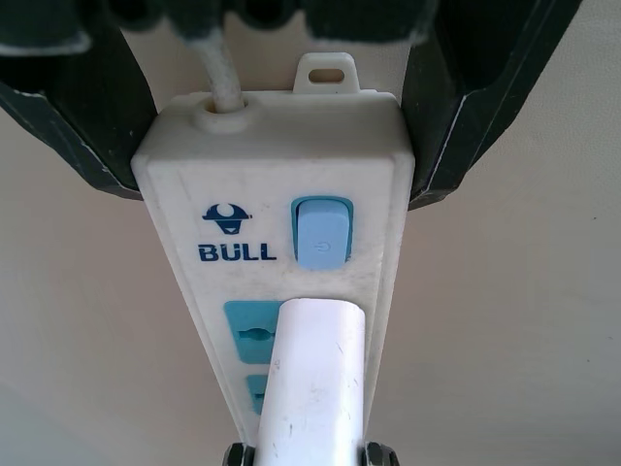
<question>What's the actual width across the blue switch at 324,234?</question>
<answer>0.012 m</answer>
